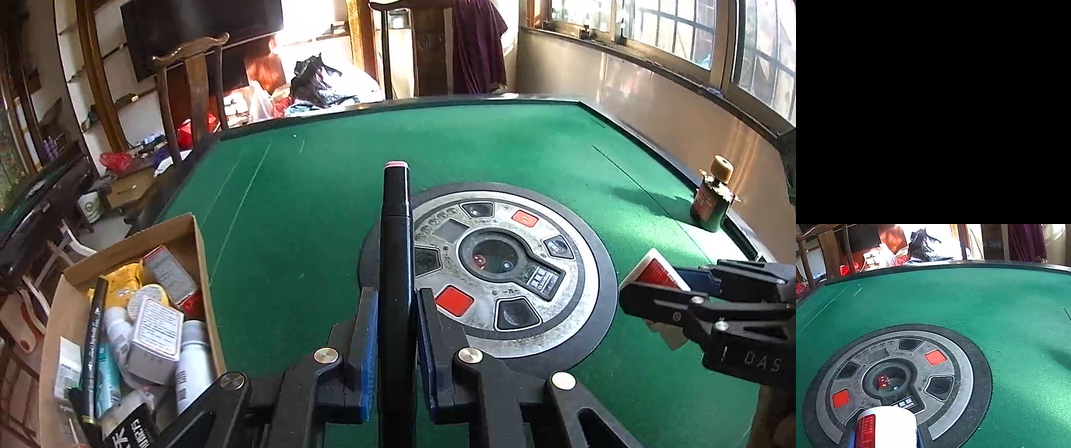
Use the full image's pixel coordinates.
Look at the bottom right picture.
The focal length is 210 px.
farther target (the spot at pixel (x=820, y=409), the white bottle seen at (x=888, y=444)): spot at pixel (x=820, y=409)
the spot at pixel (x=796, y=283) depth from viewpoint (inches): 95.7
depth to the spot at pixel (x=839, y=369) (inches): 10.3
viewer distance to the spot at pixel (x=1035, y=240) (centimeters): 92.2
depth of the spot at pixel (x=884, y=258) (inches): 71.9
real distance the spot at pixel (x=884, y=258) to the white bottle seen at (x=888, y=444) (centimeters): 194.8
